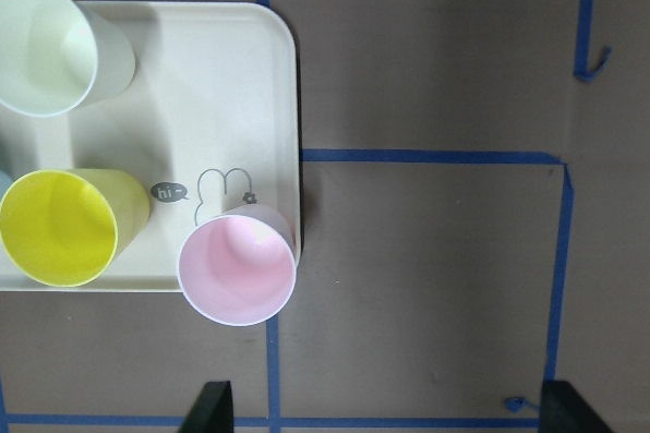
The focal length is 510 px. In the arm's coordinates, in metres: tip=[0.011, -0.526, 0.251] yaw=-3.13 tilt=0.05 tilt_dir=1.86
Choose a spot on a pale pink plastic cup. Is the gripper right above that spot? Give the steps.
Pale pink plastic cup: at (236, 272)
Where the gripper would land: (364, 228)
Error right in the image ≈ -0.102 m
Error up in the image ≈ -0.029 m
Image right, in the arm's axes = (cos(yaw), sin(yaw)) = (cos(-3.13), sin(-3.13)) = (-1.000, -0.012)
Image up, in the arm's axes = (-sin(yaw), cos(yaw)) = (0.012, -1.000)
Move = error right * image right + error up * image up = -0.102 * (-1.000, -0.012) + (-0.029) * (0.012, -1.000) = (0.102, 0.030) m
Goal = tip + move = (0.011, -0.526) + (0.102, 0.030) = (0.113, -0.496) m
Length of the move = sqrt(0.102^2 + 0.030^2) = 0.106 m
Lined up (within 0.02 m)? 0.106 >= 0.02, so no
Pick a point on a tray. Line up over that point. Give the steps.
Tray: at (209, 103)
Where the gripper would land: (364, 228)
Error right in the image ≈ -0.117 m
Error up in the image ≈ 0.102 m
Image right, in the arm's axes = (cos(yaw), sin(yaw)) = (cos(-3.13), sin(-3.13)) = (-1.000, -0.012)
Image up, in the arm's axes = (-sin(yaw), cos(yaw)) = (0.012, -1.000)
Move = error right * image right + error up * image up = -0.117 * (-1.000, -0.012) + 0.102 * (0.012, -1.000) = (0.118, -0.101) m
Goal = tip + move = (0.011, -0.526) + (0.118, -0.101) = (0.129, -0.627) m
Length of the move = sqrt(0.118^2 + (-0.101)^2) = 0.155 m
Lined up already (within 0.02 m)? 0.155 >= 0.02, so no
